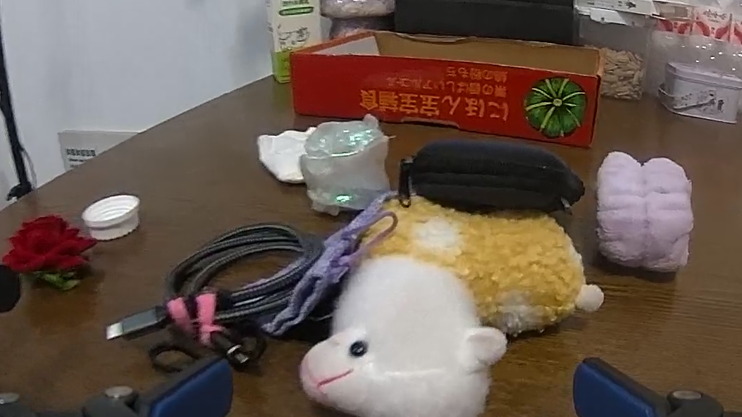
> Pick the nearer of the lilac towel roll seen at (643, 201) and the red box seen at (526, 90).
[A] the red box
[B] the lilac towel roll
B
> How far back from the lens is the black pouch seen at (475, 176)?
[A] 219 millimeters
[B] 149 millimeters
A
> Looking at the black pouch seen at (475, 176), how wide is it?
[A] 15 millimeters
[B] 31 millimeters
B
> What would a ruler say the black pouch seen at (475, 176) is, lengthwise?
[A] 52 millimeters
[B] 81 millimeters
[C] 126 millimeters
B
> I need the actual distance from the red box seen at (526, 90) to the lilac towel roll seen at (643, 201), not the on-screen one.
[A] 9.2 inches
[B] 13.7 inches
A
